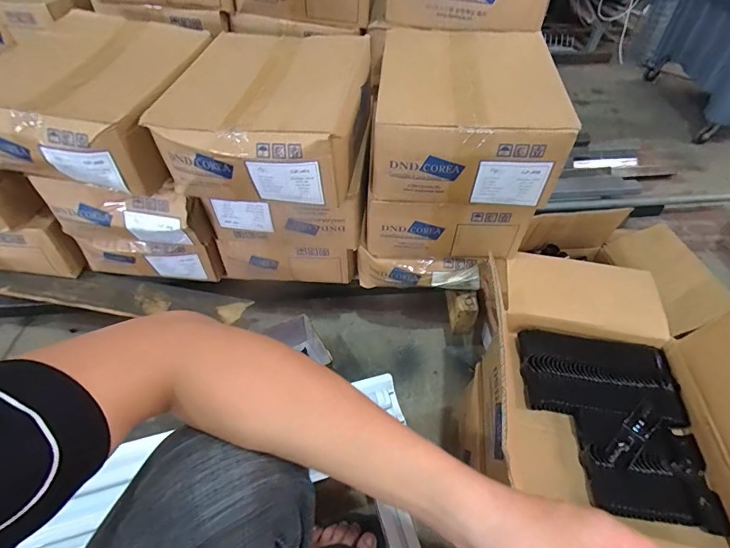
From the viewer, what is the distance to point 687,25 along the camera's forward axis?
6.005ft

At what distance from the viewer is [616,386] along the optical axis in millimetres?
608

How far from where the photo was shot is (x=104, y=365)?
0.805 feet

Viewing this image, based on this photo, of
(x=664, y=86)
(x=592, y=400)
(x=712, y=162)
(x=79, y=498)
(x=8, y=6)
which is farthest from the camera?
(x=664, y=86)

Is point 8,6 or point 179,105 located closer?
point 179,105

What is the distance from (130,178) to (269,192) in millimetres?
248

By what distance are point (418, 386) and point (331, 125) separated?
22.51 inches

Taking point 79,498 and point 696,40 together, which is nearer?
point 79,498

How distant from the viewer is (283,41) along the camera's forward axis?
71.5 cm

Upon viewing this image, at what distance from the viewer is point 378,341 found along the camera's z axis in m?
0.937

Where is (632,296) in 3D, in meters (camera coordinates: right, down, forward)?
(0.473, 0.040, 0.705)

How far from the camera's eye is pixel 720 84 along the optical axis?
5.253 ft

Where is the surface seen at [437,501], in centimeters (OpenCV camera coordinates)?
(4.3, 13.6, 23.8)

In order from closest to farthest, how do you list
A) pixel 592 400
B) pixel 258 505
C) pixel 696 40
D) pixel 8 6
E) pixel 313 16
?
pixel 258 505 < pixel 592 400 < pixel 313 16 < pixel 8 6 < pixel 696 40

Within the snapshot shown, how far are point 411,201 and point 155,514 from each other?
0.514m

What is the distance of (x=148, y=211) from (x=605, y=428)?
0.792 metres

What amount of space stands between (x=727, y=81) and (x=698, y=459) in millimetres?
1708

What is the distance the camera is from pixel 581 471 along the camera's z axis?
1.768 ft

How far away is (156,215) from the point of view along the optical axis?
2.239ft

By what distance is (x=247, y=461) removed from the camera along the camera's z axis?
0.860 feet

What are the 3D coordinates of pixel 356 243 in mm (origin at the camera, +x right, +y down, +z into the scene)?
(-15, -57, 742)

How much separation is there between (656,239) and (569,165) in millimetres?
513
